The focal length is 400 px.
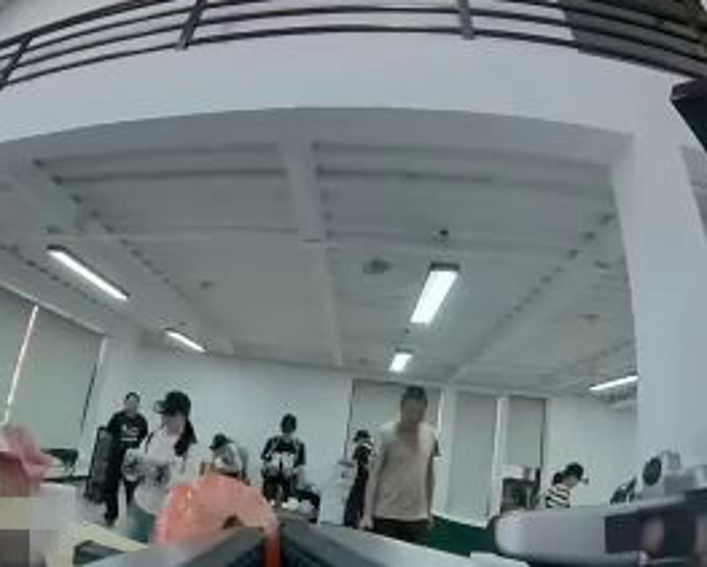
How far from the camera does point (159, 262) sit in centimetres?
366.5

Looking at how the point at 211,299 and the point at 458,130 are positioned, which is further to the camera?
the point at 211,299

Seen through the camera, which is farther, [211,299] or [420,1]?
[211,299]

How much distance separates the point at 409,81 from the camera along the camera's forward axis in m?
1.579

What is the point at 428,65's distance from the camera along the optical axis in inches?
63.49

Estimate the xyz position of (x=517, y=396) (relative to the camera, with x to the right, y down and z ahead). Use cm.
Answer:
(249.9, 164.3, 593.6)

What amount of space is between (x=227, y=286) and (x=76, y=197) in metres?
1.845

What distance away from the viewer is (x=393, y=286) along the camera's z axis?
3741mm

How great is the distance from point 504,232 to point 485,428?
402.2 cm

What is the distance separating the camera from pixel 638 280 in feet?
4.696

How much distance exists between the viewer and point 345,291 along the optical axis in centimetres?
399.2

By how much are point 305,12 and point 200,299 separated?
3498 millimetres

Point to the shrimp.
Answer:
(211,511)

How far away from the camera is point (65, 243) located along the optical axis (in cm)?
317.6

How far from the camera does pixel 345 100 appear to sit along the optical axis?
1549 millimetres

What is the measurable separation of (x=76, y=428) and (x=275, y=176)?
17.191 ft

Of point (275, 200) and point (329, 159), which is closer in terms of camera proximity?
point (329, 159)

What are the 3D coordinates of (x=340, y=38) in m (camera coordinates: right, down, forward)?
(-0.023, -1.092, 1.692)
